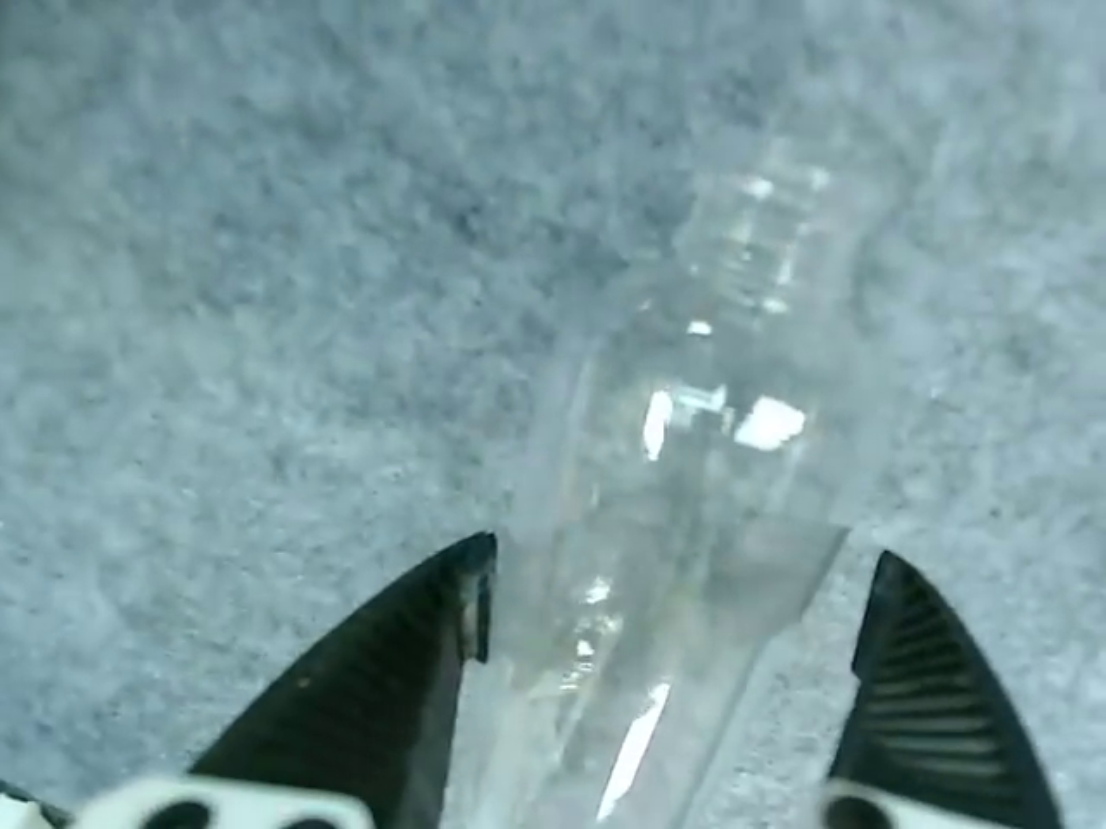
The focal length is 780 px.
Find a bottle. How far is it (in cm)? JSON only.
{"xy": [704, 448], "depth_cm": 11.4}
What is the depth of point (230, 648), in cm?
15.6
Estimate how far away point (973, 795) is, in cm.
7.6
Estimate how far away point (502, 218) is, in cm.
10.7
